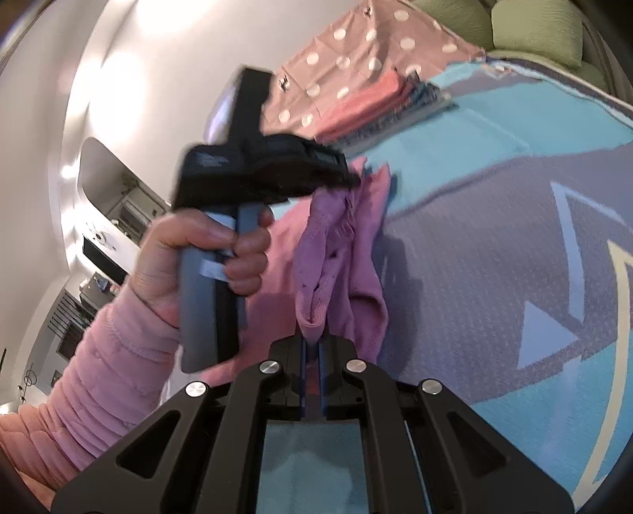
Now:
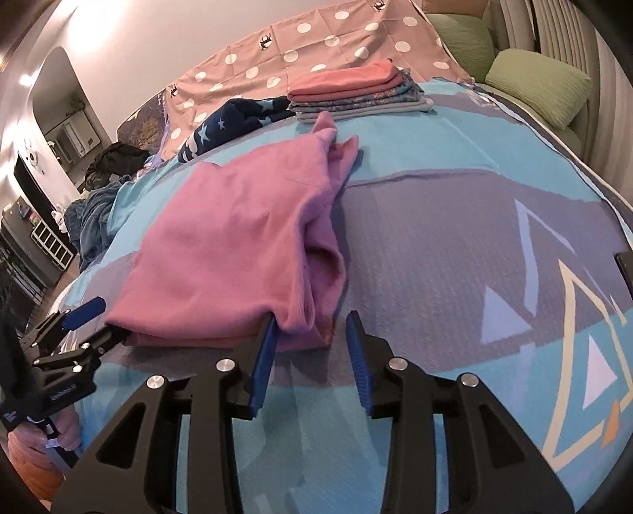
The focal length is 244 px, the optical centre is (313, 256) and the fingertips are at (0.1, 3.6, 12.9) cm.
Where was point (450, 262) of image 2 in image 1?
[485, 282]
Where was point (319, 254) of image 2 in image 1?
[364, 299]
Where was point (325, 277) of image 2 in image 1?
[369, 322]
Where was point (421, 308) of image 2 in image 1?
[456, 339]
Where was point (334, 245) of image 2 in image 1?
[375, 288]
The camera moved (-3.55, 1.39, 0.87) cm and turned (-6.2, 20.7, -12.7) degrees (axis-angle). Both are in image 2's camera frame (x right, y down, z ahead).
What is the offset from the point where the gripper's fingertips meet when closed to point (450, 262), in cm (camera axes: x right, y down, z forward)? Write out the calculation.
Match in image 1: (485, 282)
Lens distortion: too large to triangulate
Estimated depth ≈ 13.2 cm
Right of the camera ≈ 8.3 cm
Down from the camera ≈ 0.3 cm
Offset = (right, down, depth) − fingertips = (8.3, 0.3, 13.2) − (0.1, 3.6, 12.9) = (8.2, -3.3, 0.3) cm
Would the fingertips close on that exact spot? no
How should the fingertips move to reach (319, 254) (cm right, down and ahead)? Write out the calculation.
Match in image 1: (364, 299)
Lens distortion: small
Corrected for the turn = (364, 299) rotated by (6.2, -20.7, 12.7) degrees = (268, 272)
Parallax in x = 268 − 319 = -51 px
Pixels from centre = 268 − 313 = -45 px
Depth = (focal length × move right − pixels from centre × move ahead) ÷ parallax = (244 × (-3.55) − (-45) × 0.87) ÷ (-51) = (-866.2 − (-39.15)) ÷ (-51) = -827.05 ÷ (-51) = 16.2 cm
Right of the camera = (x − centre x) × depth ÷ focal length = (319 − 313) × 16.2 ÷ 244 = 0.4 cm
Down from the camera = (y − centre y) × depth ÷ focal length = (254 − 256) × 16.2 ÷ 244 = -0.1 cm
Offset = (right, down, depth) − fingertips = (0.4, -0.1, 16.2) − (0.1, 3.6, 12.9) = (0.3, -3.7, 3.3) cm
Would the fingertips close on that exact spot? no
